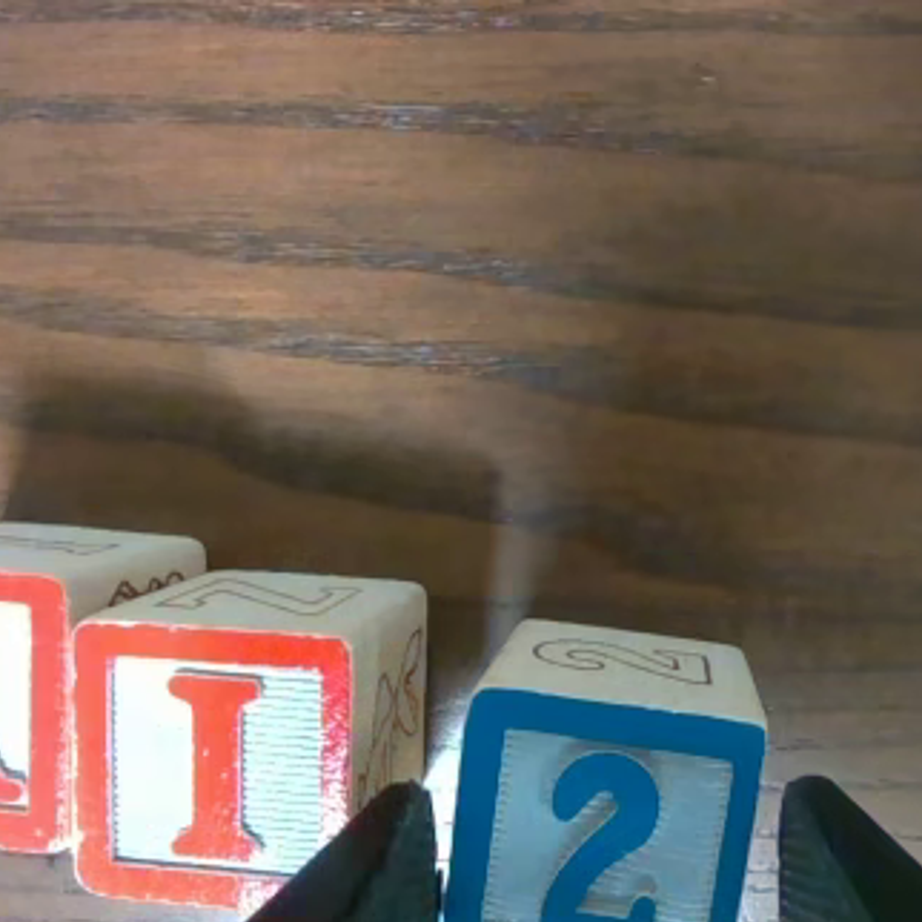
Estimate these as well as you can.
right shift needed to reach the butterfly block at column 250, row 674? (Y/N)
N
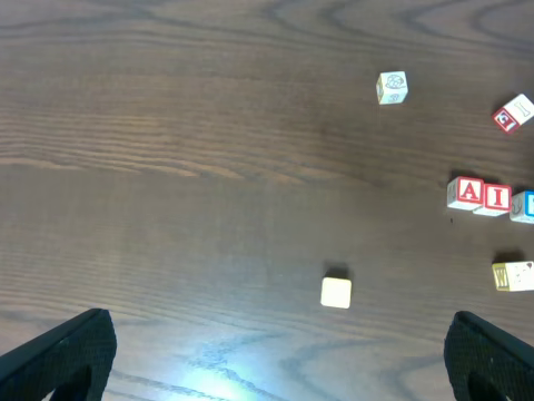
right shift needed to reach the red-and-white block at column 497, row 193? (Y/N)
Y
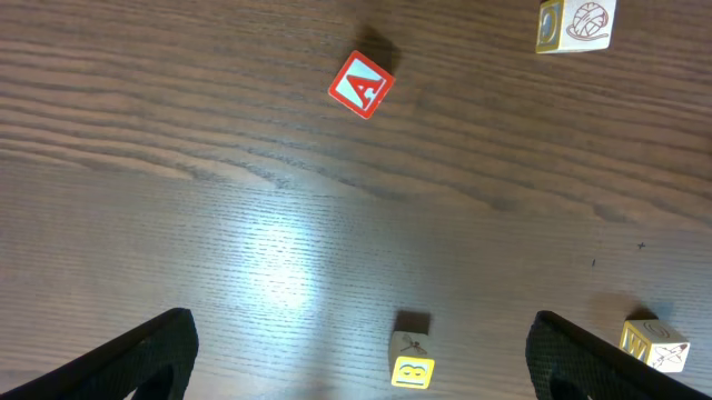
right shift needed to reach the cube at column 412, row 359? (Y/N)
Y
